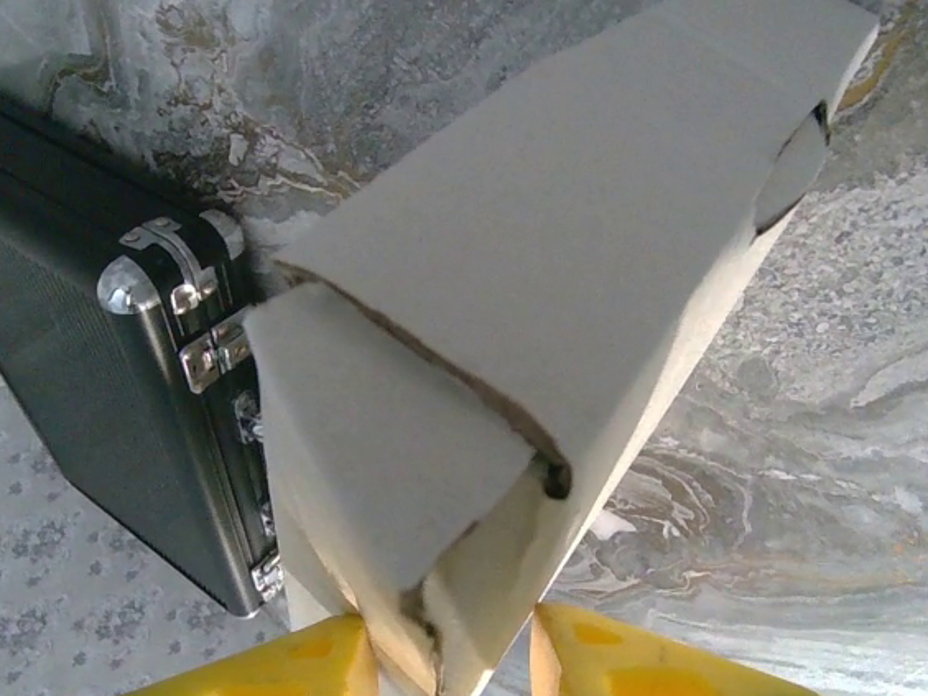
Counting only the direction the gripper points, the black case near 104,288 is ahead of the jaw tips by 6.2 in.
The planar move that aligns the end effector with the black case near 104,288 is 5.0 in to the left and 0.3 in up.
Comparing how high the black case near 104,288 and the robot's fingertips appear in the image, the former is higher.
